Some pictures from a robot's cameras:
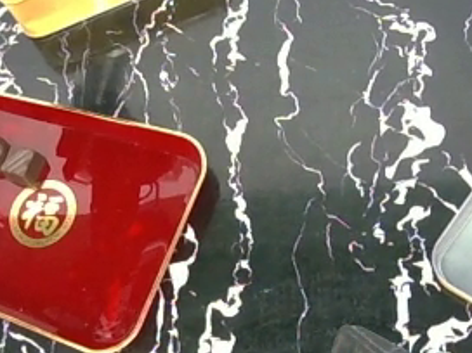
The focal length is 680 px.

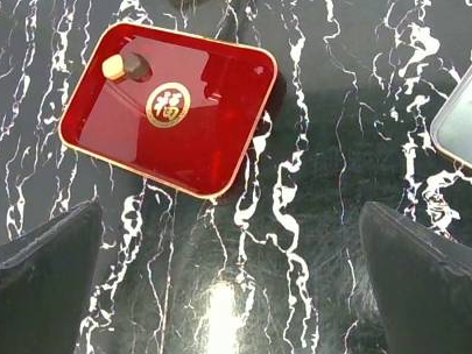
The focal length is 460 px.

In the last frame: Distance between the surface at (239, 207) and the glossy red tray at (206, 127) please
around 3.8 inches
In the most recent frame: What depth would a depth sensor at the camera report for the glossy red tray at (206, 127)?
around 19.3 inches
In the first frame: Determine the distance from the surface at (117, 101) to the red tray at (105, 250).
around 5.0 inches
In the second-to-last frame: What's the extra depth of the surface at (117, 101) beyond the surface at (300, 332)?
around 4.4 inches
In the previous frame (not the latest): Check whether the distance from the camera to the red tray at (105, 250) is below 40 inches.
yes
